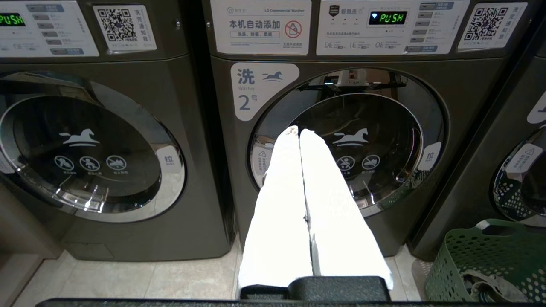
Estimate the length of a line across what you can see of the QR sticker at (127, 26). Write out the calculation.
Physical size ≈ 9.8 cm
Endpoints: (101, 28), (150, 26)
Size in pixels = √((150 - 101)² + (28 - 26)²) = 49 px
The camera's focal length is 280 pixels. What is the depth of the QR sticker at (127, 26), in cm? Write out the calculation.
Depth = focal length · physical size / size in pixels = 280 · 9.8 / 49 = 56.0 cm
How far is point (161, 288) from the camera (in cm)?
109.9
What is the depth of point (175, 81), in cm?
65.1
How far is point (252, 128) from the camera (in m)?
0.720
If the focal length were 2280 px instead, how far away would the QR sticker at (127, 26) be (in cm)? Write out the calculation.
Depth = focal length · physical size / size in pixels = 2280 · 9.8 / 49 = 456.0 cm
